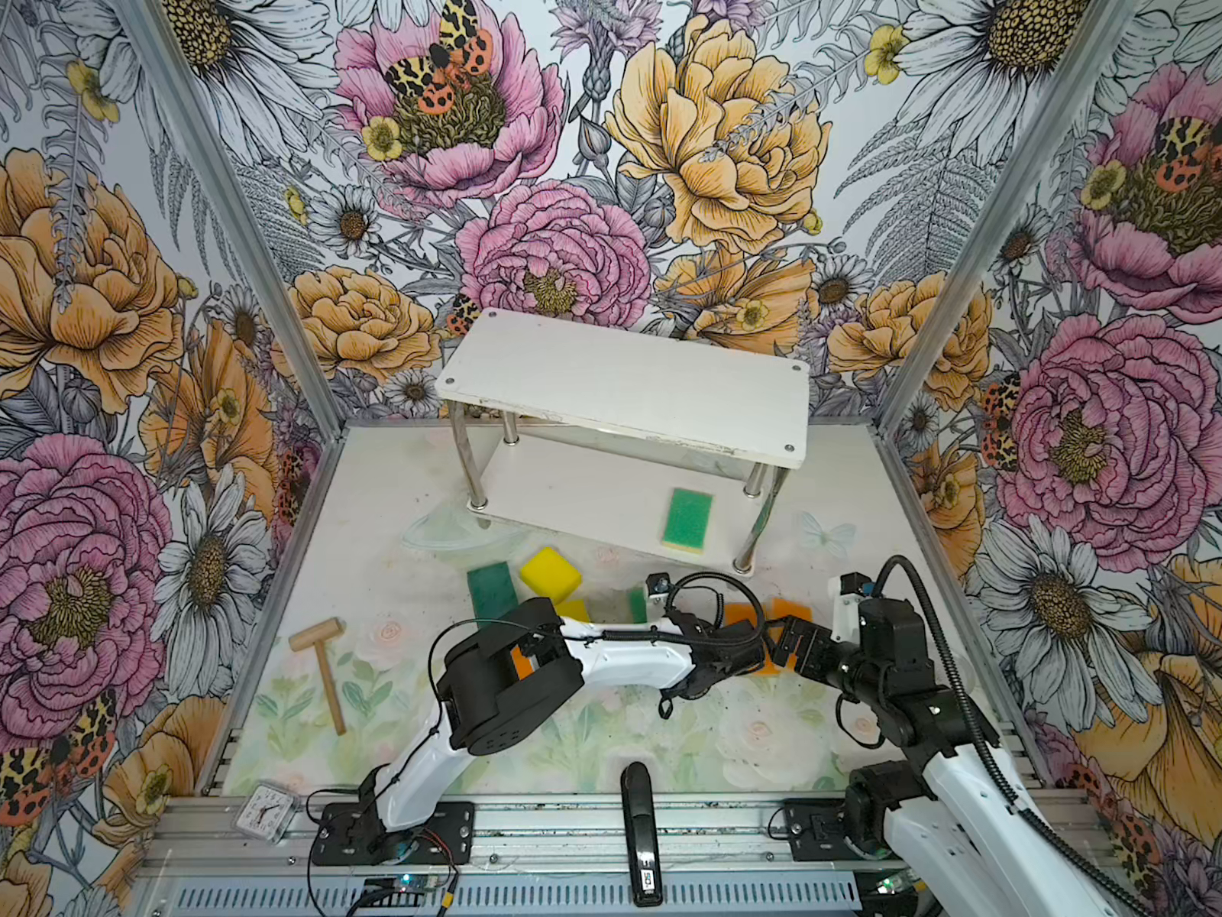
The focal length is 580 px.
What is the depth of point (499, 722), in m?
0.50
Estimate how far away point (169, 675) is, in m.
0.79
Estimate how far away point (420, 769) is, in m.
0.57
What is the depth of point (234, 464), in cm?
93.2
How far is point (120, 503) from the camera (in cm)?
70.4
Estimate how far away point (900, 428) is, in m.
1.25
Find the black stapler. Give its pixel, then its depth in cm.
(636, 781), 76.4 cm
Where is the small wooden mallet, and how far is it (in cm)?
(302, 637), 91.4 cm
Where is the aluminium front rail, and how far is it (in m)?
(370, 860), 0.663 m
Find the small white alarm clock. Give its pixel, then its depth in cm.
(267, 811), 75.4 cm
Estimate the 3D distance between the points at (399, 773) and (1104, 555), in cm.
90.9
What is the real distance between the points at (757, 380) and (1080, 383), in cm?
44.0
